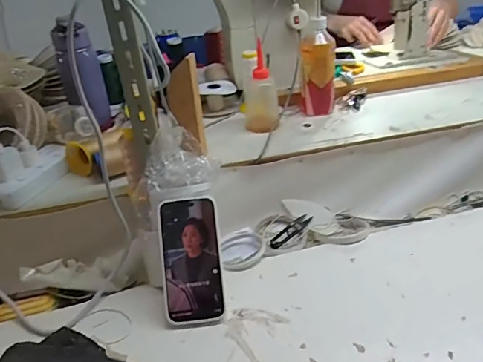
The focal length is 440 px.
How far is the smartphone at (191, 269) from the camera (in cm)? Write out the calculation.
Edge pixels: (185, 198), (196, 324)
Physical size parallel to the image plane ≈ 17.3 cm
Size in pixels = √((196 − 185)² + (324 − 198)²) = 126 px
Distance from the camera = focal length × physical size ÷ size in pixels = 440 × 17.3 ÷ 126 = 60.4 cm
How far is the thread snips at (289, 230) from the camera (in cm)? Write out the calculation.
Edge pixels: (271, 248), (312, 216)
Physical size parallel to the image plane ≈ 8.8 cm
Size in pixels = √((312 − 271)² + (248 − 216)²) = 52 px
Distance from the camera = focal length × physical size ÷ size in pixels = 440 × 8.8 ÷ 52 = 74.5 cm
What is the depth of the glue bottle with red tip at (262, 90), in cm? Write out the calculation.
Edge pixels: (259, 37), (263, 133)
Physical size parallel to the image plane ≈ 18.0 cm
Size in pixels = √((263 − 259)² + (133 − 37)²) = 96 px
Distance from the camera = focal length × physical size ÷ size in pixels = 440 × 18.0 ÷ 96 = 82.5 cm
